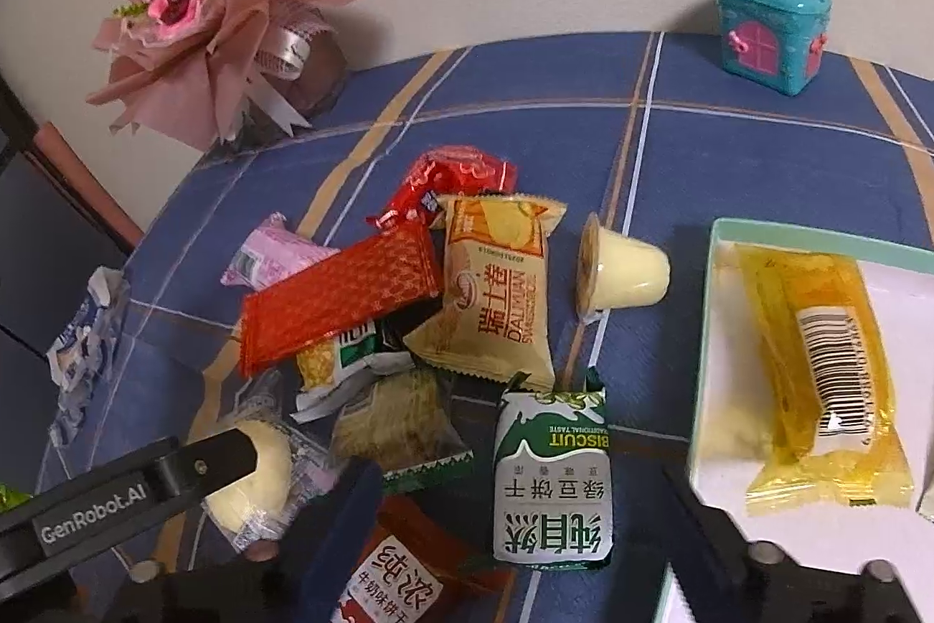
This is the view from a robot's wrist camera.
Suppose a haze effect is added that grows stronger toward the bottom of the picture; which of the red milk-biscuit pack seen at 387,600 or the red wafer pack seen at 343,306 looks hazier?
The red milk-biscuit pack.
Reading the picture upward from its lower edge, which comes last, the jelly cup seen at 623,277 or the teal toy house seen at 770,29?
The teal toy house.
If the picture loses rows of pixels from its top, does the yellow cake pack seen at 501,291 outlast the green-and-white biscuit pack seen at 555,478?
No.
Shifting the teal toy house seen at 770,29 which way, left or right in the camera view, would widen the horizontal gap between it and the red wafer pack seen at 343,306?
Right.
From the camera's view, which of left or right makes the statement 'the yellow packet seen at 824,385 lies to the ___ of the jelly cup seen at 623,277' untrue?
Left.
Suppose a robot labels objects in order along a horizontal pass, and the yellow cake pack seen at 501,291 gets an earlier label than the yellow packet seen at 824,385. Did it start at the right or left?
Left.
